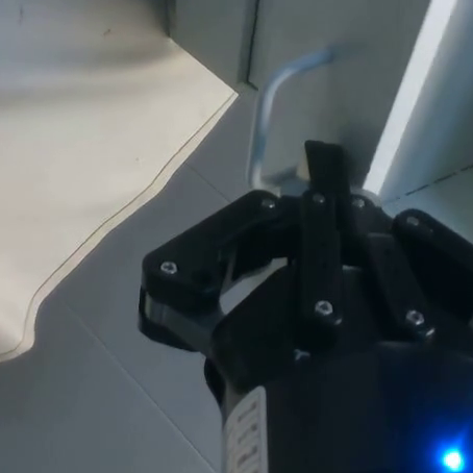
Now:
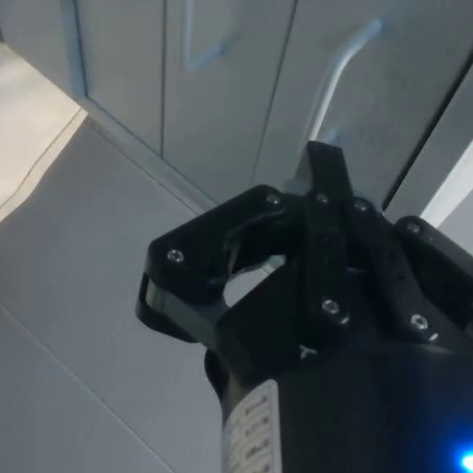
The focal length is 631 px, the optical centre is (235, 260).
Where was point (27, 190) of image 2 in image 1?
[158, 187]
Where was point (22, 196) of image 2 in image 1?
[153, 192]
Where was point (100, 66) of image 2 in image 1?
[269, 48]
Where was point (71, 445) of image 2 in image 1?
[145, 468]
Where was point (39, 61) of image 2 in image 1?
[204, 51]
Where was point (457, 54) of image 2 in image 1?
out of view
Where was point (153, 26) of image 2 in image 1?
out of view
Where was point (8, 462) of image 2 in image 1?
out of view
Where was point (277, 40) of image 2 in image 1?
out of view
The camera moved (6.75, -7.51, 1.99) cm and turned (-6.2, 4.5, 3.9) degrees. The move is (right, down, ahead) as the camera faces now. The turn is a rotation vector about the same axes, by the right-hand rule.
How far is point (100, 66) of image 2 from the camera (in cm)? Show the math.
In image 1: (269, 48)
Lens distortion: small
With the camera's turn undone = (269, 48) rotated by (6.2, -4.5, -3.9) degrees = (202, -31)
Shift in x = 202 − 100 = 102 px
Pixels from centre = 202 − 235 = -33 px
Depth = (focal length × move right − pixels from centre × move ahead) ÷ shift = (631 × 6.75 − (-33) × 1.99) ÷ 102 = (4259.25 − (-65.67)) ÷ 102 = 4324.92 ÷ 102 = 42.4 cm
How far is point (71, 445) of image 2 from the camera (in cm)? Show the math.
In image 1: (145, 468)
Lens distortion: small
With the camera's turn undone = (145, 468) rotated by (6.2, -4.5, -3.9) degrees = (109, 404)
Shift in y = 404 − 445 = -41 px
Pixels from centre = 404 − 260 = 144 px
Depth = (focal length × move down − pixels from centre × move ahead) ÷ shift = (631 × (-7.51) − 144 × 1.99) ÷ (-41) = (-4738.81 − 286.56) ÷ (-41) = -5025.37 ÷ (-41) = 122.6 cm
